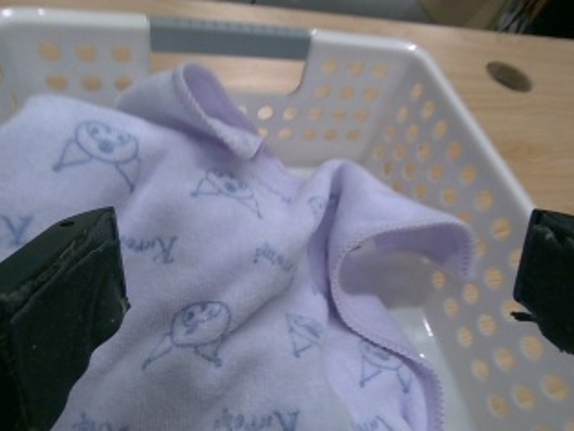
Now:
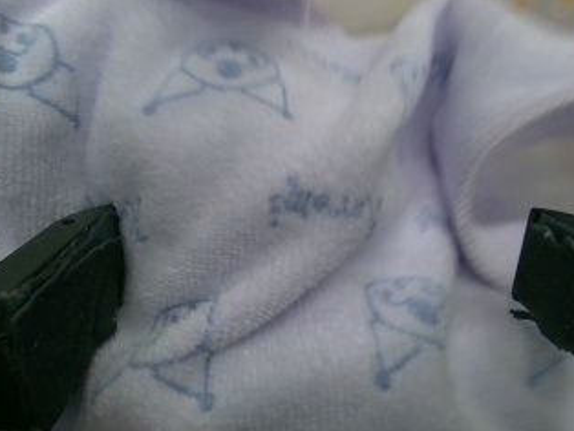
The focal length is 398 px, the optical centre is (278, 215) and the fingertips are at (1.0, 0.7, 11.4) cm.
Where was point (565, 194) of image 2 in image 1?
[403, 284]
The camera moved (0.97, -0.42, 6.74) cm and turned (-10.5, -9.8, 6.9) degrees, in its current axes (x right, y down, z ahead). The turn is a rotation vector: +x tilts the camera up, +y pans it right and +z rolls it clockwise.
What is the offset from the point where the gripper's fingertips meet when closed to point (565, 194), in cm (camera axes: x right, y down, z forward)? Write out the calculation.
In image 1: (403, 284)
Lens distortion: small
Corrected for the turn = (403, 284) rotated by (10.5, 9.8, -6.9) degrees = (484, 192)
Shift in x = 484 − 565 = -81 px
Pixels from centre = 484 − 278 = 206 px
Depth = (focal length × move right − pixels from centre × move ahead) ÷ shift = (398 × 0.97 − 206 × 6.74) ÷ (-81) = (386.06 − 1388.44) ÷ (-81) = -1002.38 ÷ (-81) = 12.4 cm
Right of the camera = (x − centre x) × depth ÷ focal length = (565 − 278) × 12.4 ÷ 398 = 8.9 cm
Down from the camera = (y − centre y) × depth ÷ focal length = (194 − 215) × 12.4 ÷ 398 = -0.7 cm
Offset = (right, down, depth) − fingertips = (8.9, -0.7, 12.4) − (1.0, 0.7, 11.4) = (7.9, -1.4, 1.0) cm
Between the fingers? no
